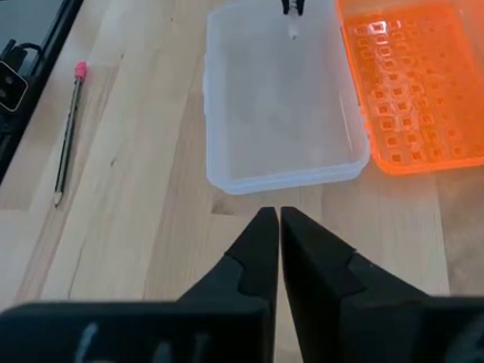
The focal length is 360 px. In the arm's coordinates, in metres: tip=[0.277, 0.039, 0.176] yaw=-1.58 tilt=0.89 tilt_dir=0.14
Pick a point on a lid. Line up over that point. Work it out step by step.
Lid: pixel (286, 131)
Where the gripper would land: (309, 311)
Gap right in the image ≈ -0.009 m
Gap up in the image ≈ 0.158 m
Image right, in the arm's axes = (cos(yaw), sin(yaw)) = (cos(-1.58), sin(-1.58)) = (-0.009, -1.000)
Image up, in the arm's axes = (-sin(yaw), cos(yaw)) = (1.000, -0.009)
Move = gap right · image right + gap up · image up = -0.009 · (-0.009, -1.000) + 0.158 · (1.000, -0.009) = (0.158, 0.008) m
Goal = tip + move = (0.277, 0.039) + (0.158, 0.008) = (0.435, 0.047) m
Distance to move = √(0.158² + 0.008²) = 0.158 m
Lined up already (within 0.02 m)? 0.158 ≥ 0.02, so no
